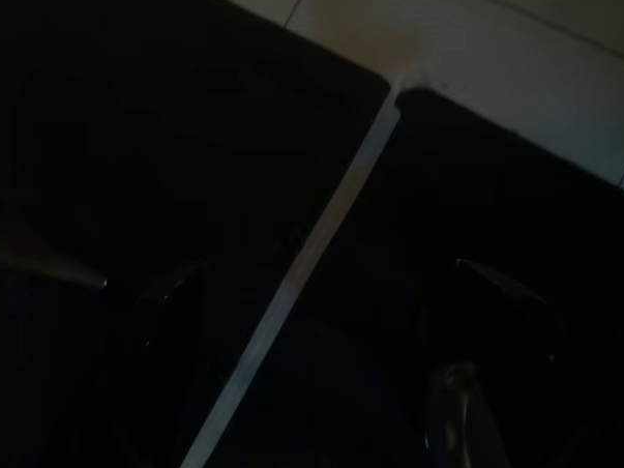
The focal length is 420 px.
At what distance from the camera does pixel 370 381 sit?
602 mm

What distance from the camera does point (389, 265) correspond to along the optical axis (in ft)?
2.020

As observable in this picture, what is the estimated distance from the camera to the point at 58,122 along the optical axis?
26.46 inches

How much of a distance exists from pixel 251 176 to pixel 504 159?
378 millimetres

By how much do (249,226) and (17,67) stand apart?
0.479 m

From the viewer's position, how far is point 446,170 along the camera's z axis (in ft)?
2.030

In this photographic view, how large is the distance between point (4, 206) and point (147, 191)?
0.808ft

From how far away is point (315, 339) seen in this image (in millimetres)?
615

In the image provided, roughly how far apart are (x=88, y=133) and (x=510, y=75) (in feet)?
2.188

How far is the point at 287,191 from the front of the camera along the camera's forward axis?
63.6 centimetres

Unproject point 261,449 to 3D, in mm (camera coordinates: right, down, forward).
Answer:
(-74, 317, 603)

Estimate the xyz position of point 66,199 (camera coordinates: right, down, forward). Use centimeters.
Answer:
(-39.7, -5.6, 66.3)

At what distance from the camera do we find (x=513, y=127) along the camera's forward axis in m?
0.616

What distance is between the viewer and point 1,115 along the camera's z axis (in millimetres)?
679

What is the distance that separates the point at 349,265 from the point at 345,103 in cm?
24.8

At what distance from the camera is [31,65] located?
26.77 inches

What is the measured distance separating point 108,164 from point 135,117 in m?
0.087

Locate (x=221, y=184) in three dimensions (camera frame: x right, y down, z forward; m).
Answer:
(-0.140, -0.077, 0.645)
